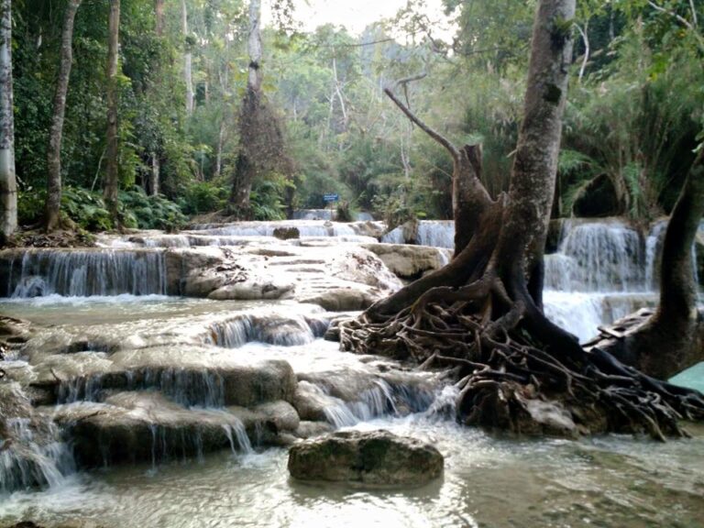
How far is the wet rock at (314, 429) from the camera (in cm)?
515.2
